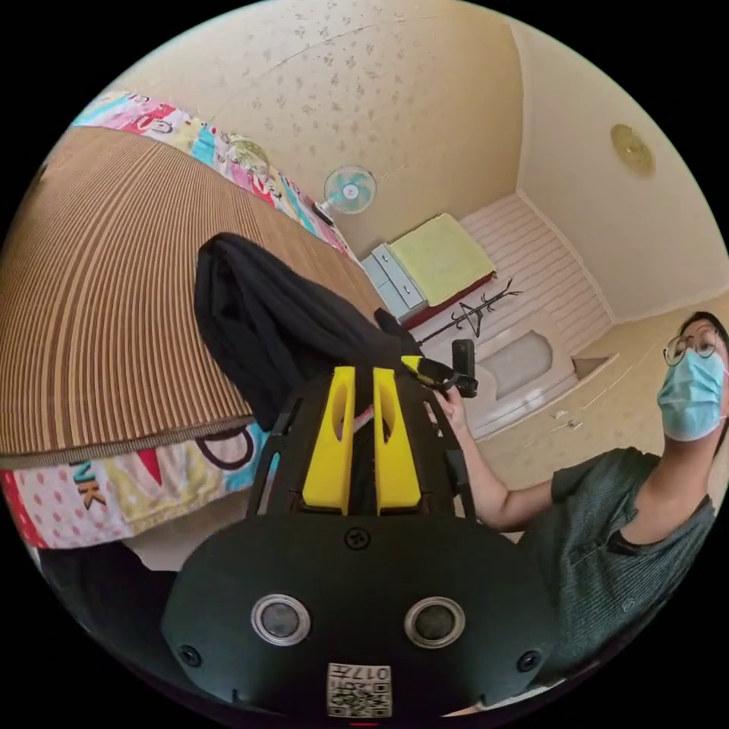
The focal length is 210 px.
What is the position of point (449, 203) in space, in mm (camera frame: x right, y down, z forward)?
(1090, -2206, 2168)

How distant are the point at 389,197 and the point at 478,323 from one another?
185.3cm

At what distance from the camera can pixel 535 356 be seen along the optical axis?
7.418 feet

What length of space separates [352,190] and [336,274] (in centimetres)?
104.1

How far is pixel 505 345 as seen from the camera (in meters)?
2.42

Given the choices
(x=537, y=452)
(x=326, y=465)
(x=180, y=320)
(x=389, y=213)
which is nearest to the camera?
(x=326, y=465)

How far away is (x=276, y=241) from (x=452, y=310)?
2.52 m

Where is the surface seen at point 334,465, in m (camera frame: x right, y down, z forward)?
(-0.011, 0.033, 0.071)

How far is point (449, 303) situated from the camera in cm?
259.9

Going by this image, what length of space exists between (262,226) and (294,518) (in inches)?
32.48

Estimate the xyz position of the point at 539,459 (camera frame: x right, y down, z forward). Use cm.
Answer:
(102.5, 52.0, 95.7)

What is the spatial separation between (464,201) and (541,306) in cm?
174.3

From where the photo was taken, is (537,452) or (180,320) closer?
(180,320)

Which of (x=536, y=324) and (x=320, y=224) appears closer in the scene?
(x=320, y=224)

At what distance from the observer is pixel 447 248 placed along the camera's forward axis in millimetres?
2343

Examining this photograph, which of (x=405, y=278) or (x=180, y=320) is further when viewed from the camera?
(x=405, y=278)

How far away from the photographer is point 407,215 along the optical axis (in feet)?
7.22

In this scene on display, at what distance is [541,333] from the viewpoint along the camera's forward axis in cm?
222.0

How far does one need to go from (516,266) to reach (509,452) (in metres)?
2.46

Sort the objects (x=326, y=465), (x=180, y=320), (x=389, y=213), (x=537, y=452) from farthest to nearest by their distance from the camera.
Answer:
1. (x=389, y=213)
2. (x=537, y=452)
3. (x=180, y=320)
4. (x=326, y=465)

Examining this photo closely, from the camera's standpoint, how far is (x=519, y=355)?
7.718 feet

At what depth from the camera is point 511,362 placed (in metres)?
2.40

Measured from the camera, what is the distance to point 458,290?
7.711ft
